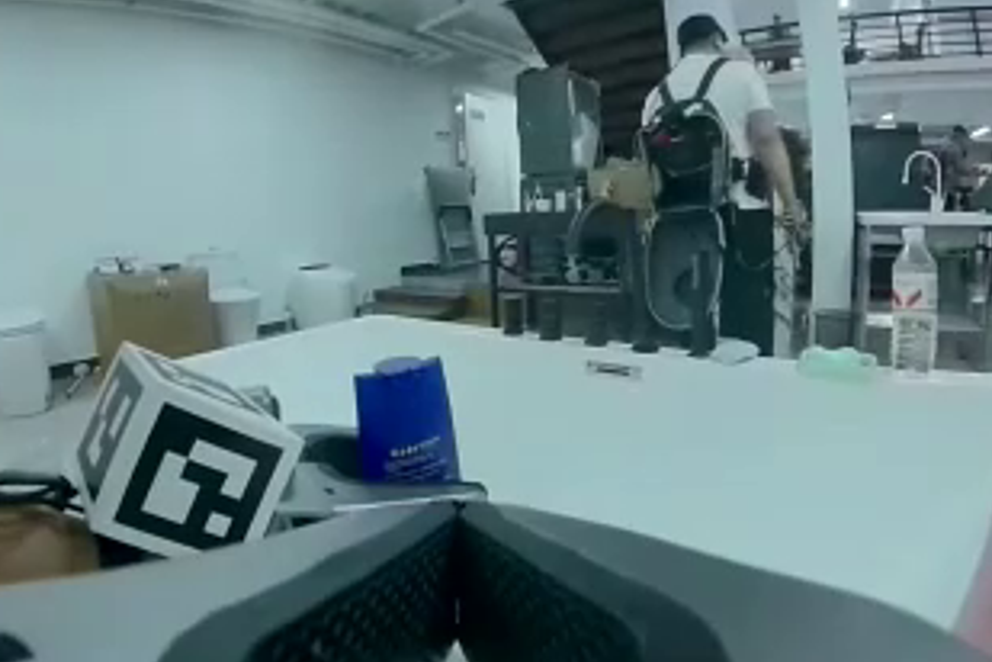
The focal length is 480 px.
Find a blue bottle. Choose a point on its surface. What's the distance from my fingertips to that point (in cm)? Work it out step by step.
Where the fingertips would meet: at (433, 501), depth ≈ 10.7 cm
Blue bottle: at (399, 419), depth ≈ 25.6 cm
Forward = object depth - fingertip depth = 25.6 - 10.7 = 14.9 cm
Right of the fingertips ≈ -2.8 cm
Down from the fingertips ≈ 2.6 cm
Straight-line distance = sqrt(forward^2 + right^2 + down^2) = sqrt(14.9^2 + (-2.8)^2 + 2.6^2) = 15.4 cm
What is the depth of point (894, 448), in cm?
44.6
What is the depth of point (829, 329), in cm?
217.4
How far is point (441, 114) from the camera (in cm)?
496.9
